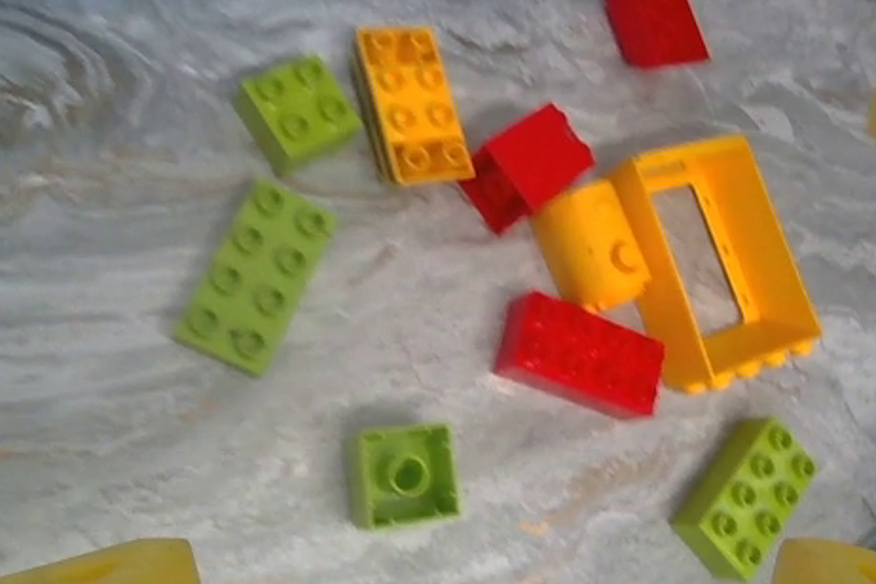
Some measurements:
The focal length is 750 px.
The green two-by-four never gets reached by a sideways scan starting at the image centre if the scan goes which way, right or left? right
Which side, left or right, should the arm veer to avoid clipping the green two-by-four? right
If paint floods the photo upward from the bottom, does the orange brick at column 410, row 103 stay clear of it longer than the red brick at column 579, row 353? yes
